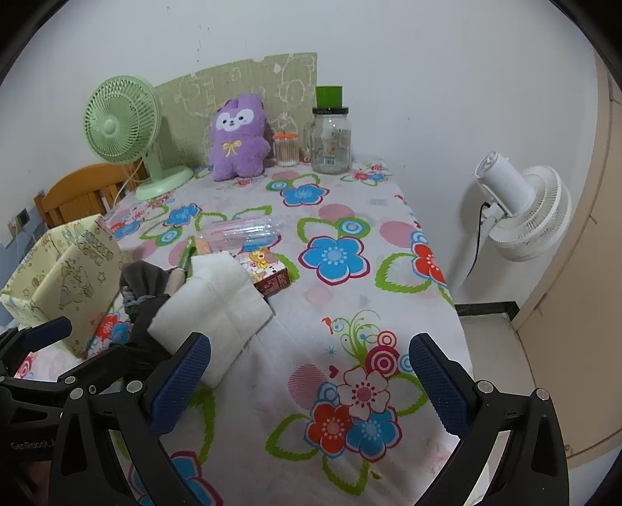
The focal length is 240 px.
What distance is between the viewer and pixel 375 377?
0.544ft

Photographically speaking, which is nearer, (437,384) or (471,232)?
(437,384)

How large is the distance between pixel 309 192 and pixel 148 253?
28.5 centimetres

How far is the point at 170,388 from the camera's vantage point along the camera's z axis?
68 mm

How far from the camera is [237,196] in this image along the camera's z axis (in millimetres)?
414

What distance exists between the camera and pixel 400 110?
1.539 ft

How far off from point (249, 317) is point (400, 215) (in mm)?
267

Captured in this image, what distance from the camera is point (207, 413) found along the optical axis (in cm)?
14.6

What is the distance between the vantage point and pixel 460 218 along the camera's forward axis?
650 mm

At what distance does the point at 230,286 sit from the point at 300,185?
311mm

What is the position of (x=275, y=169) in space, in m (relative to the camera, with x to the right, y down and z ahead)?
(-0.076, -0.218, 0.506)

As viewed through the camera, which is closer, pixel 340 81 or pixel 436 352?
pixel 436 352

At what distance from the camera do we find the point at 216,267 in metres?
0.169

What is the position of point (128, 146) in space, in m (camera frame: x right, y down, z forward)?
(-0.381, -0.254, 0.350)

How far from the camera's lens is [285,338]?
0.197 meters

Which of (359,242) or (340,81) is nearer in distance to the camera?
(359,242)

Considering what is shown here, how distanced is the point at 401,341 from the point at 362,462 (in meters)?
0.105

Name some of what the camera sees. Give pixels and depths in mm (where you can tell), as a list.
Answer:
- table (311,319): 211 mm
- white fan (521,210)
- white wall (389,58)
